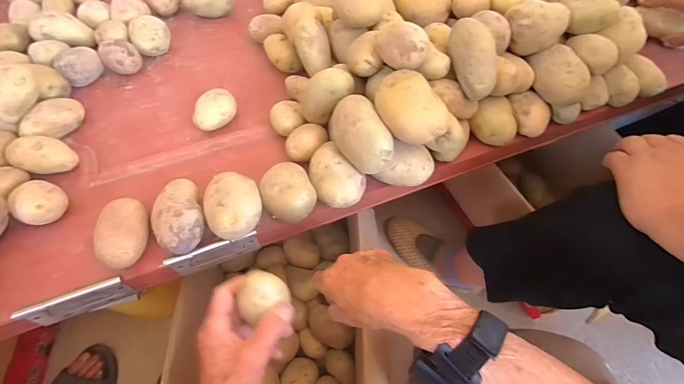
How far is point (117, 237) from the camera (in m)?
0.36
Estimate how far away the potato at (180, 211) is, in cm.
39.4
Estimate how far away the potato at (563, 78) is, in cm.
46.5
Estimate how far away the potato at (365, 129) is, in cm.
39.8
